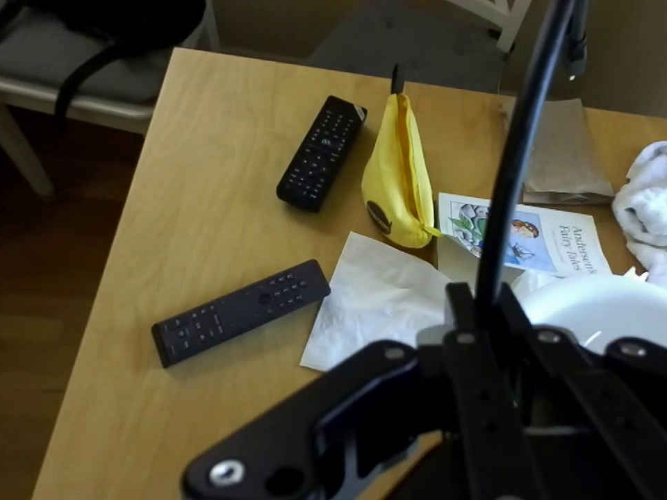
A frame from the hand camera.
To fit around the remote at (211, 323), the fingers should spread 4 centimeters.
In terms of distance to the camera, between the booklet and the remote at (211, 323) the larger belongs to the booklet.
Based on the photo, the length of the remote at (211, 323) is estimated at 18 centimeters.
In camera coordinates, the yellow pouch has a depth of 56 centimeters.
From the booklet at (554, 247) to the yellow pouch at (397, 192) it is 20 centimeters.
